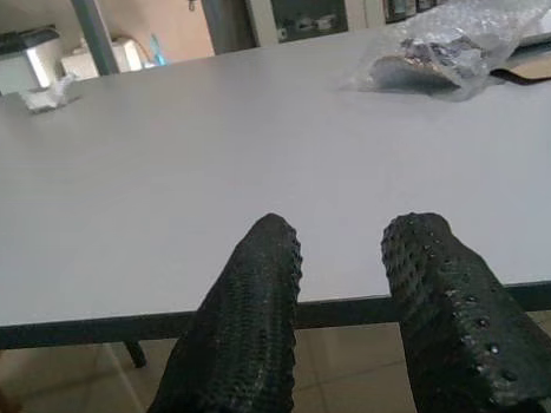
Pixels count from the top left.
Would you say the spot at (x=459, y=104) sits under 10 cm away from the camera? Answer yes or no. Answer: No
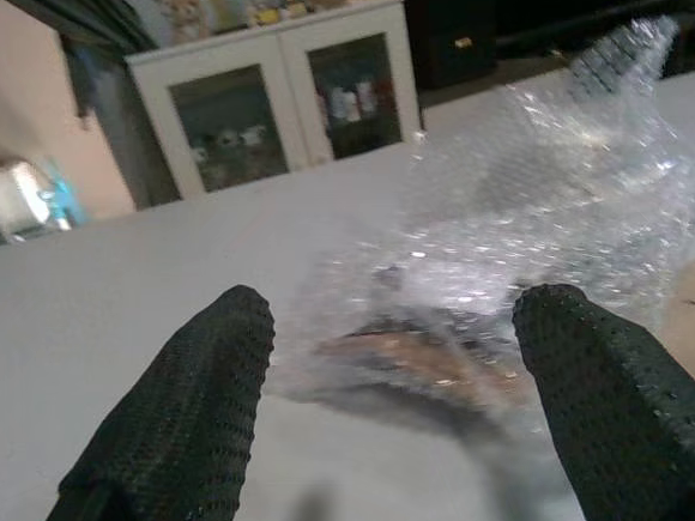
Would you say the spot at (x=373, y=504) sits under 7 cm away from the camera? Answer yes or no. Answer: No
